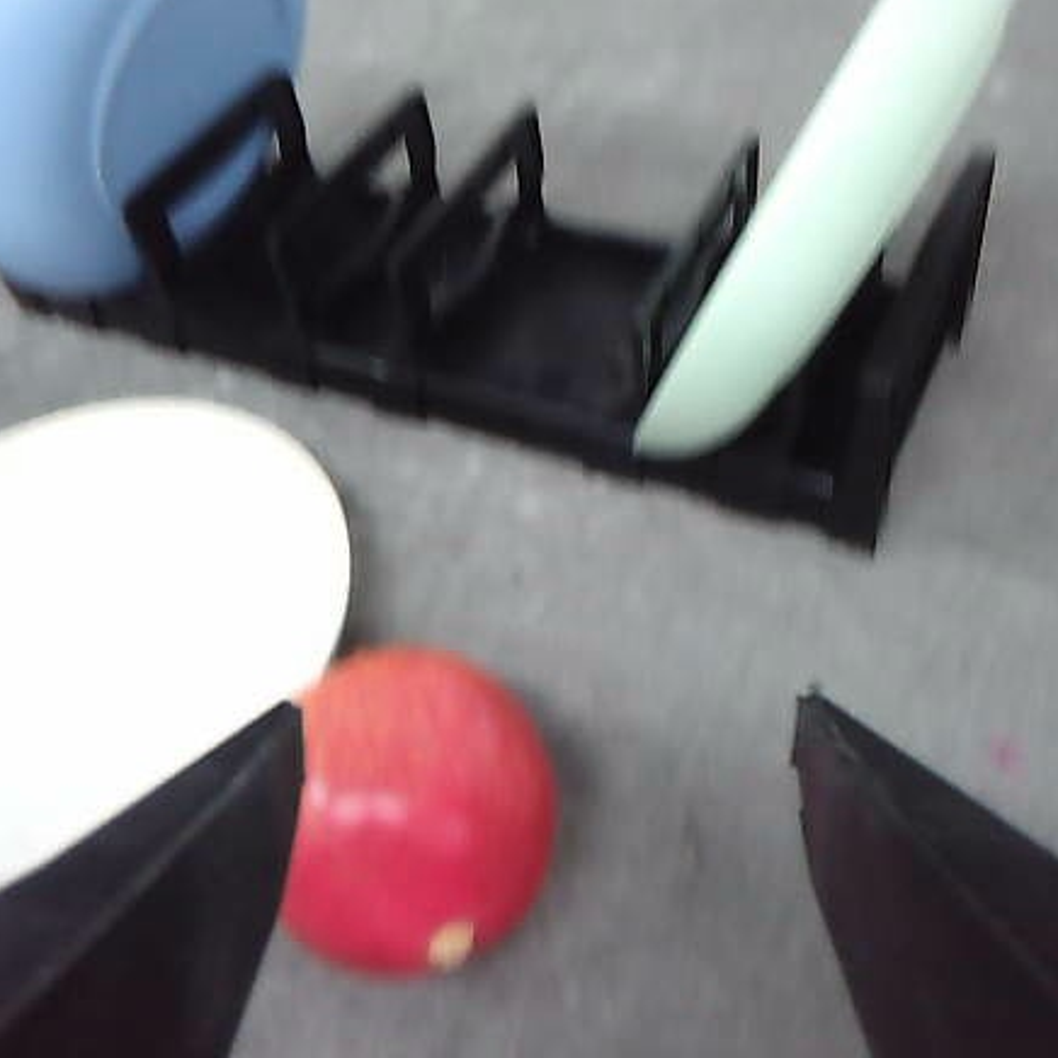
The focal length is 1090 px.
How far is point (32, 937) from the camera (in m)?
0.08
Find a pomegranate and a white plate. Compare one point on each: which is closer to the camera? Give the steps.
Pomegranate: pixel (413, 809), depth ≈ 25.2 cm
White plate: pixel (42, 622), depth ≈ 39.1 cm
Compare the depths: 25.2 < 39.1
Closer: pomegranate
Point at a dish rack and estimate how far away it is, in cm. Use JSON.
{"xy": [547, 319], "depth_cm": 44.7}
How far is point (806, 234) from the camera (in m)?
0.25
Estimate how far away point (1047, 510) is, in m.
0.36
